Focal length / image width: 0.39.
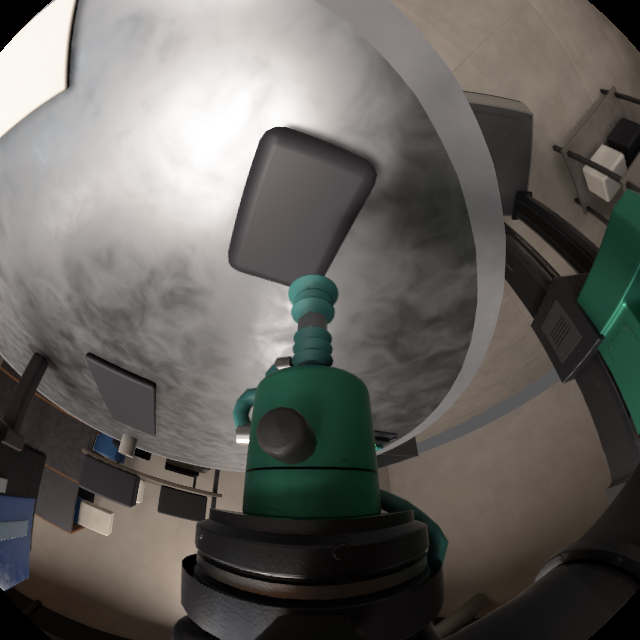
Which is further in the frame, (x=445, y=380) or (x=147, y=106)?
(x=445, y=380)

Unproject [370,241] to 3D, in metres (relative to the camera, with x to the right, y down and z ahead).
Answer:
(0.046, -0.072, 0.219)

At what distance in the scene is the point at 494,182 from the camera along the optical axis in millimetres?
166

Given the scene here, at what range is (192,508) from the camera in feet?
4.918

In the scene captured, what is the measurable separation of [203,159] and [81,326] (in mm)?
378

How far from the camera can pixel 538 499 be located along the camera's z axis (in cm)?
213.9

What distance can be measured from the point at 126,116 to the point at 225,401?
47.6 cm

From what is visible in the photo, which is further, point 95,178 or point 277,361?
point 95,178

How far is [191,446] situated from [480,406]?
3.620 meters

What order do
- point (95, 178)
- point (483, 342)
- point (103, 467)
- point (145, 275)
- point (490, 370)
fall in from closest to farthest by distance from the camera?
point (95, 178) < point (145, 275) < point (483, 342) < point (103, 467) < point (490, 370)

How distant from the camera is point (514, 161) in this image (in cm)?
64.3

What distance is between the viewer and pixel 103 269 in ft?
0.735

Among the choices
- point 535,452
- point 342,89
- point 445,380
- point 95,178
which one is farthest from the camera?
point 535,452

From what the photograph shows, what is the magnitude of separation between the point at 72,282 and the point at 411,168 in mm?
437

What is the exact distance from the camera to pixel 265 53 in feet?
0.330

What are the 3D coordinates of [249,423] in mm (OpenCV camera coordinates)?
(-24, 36, 80)

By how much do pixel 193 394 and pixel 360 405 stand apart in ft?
1.547

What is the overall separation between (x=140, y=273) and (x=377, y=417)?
510mm

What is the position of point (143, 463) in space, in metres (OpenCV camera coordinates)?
(-2.654, 2.158, 2.688)

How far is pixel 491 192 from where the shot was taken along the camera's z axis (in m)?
0.173

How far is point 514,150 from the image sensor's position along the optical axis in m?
0.610

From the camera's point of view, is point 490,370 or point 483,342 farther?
point 490,370

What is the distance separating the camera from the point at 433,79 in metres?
0.110
